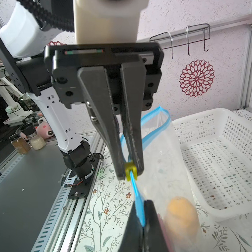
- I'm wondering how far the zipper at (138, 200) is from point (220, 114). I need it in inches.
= 22.8
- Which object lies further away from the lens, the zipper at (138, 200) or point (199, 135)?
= point (199, 135)
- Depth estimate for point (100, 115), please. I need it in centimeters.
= 11.0
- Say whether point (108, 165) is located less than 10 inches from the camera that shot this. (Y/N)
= N
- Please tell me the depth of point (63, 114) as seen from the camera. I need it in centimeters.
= 46.9
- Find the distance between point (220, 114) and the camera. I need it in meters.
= 0.535
